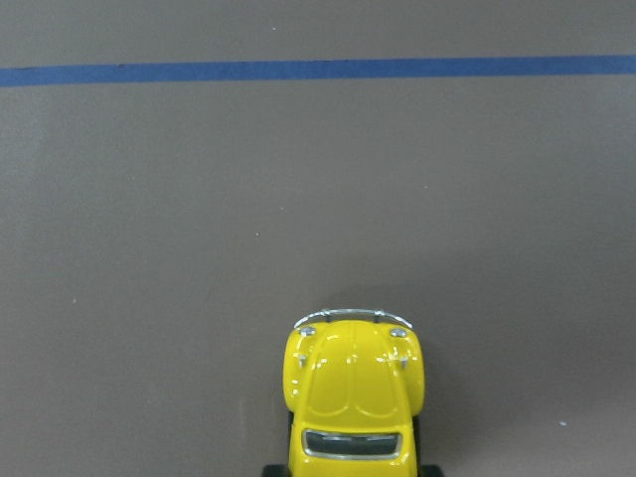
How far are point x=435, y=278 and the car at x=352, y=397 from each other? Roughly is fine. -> About 0.08 metres
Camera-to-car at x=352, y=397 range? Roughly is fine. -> About 0.13 metres
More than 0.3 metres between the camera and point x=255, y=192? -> Nope
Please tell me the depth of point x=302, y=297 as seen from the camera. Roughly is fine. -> About 0.19 metres
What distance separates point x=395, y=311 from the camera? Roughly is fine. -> About 0.19 metres
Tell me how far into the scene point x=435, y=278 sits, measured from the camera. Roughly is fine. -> About 0.19 metres
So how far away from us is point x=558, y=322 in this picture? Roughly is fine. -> About 0.19 metres
